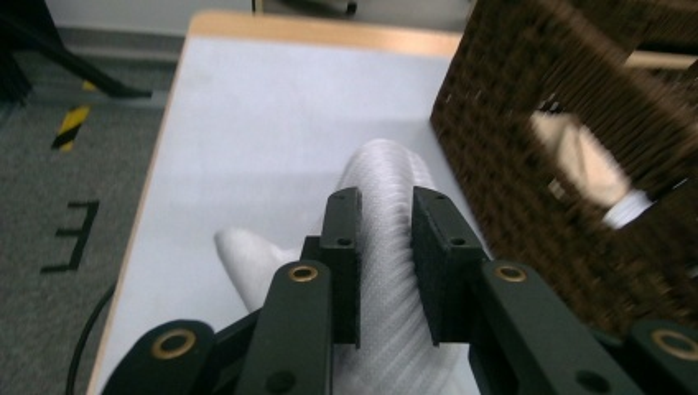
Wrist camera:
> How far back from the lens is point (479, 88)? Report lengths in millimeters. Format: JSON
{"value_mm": 233}
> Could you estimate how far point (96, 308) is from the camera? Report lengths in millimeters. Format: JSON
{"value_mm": 753}
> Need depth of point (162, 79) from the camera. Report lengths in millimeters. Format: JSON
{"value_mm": 1261}
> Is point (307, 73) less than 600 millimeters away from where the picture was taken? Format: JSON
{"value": true}
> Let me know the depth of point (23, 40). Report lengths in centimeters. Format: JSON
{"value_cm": 98.3}
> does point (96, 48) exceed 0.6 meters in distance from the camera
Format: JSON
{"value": true}
